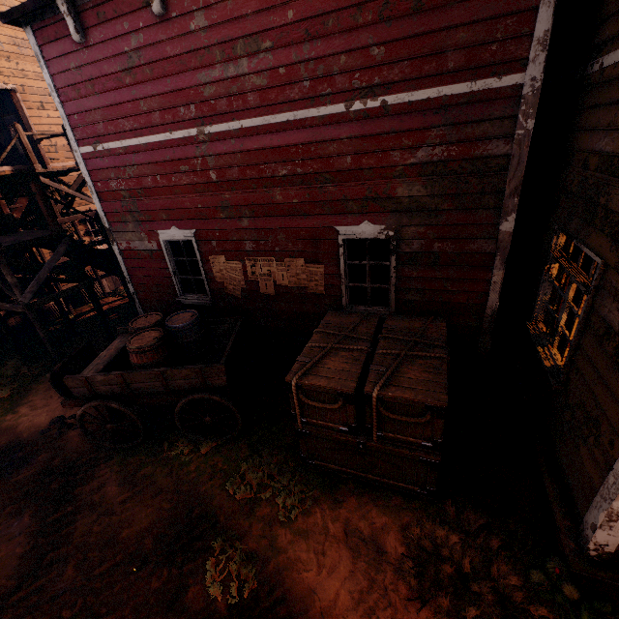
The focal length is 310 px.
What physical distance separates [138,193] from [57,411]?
16.7 feet

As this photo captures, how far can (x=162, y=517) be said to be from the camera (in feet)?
14.9

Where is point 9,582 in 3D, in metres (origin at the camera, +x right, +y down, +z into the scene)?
(-3.88, 3.53, 4.00)

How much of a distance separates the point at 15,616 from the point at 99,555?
2.92 ft

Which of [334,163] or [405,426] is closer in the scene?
[405,426]

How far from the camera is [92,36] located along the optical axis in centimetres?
517

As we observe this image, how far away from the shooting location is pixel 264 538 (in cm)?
415

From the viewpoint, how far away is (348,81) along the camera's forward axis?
4.21 metres

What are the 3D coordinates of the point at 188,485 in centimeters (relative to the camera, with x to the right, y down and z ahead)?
(-194, 281, 496)

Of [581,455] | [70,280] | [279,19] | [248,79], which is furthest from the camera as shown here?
[70,280]

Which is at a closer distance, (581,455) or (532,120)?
(581,455)

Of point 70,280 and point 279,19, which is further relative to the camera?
point 70,280

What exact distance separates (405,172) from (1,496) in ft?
27.2

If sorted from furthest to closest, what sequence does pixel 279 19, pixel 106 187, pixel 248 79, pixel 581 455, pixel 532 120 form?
pixel 106 187
pixel 248 79
pixel 279 19
pixel 532 120
pixel 581 455

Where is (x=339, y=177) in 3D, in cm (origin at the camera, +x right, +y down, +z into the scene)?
(48, -207, 484)

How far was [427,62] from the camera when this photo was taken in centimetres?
384

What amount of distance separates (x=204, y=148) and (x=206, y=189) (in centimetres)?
68

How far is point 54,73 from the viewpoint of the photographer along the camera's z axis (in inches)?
226

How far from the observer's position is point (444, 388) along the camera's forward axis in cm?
380

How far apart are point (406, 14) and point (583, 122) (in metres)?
2.41

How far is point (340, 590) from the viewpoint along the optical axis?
359cm

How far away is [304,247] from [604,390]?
14.3ft

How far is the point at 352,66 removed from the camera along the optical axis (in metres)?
4.12
